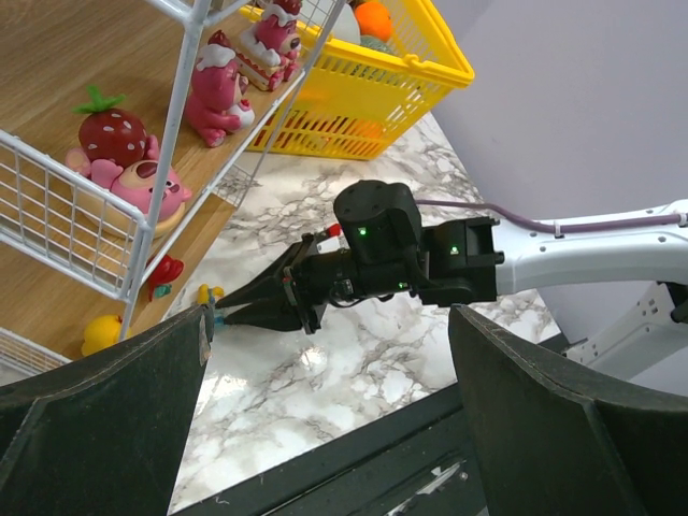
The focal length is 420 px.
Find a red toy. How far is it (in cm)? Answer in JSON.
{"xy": [113, 134], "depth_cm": 20.5}
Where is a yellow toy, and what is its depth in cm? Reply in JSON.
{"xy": [101, 333], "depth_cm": 37.0}
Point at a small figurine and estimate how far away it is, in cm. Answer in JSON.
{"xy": [218, 110], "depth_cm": 28.1}
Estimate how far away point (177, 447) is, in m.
0.120
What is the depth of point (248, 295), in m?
0.438
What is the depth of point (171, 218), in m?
0.237
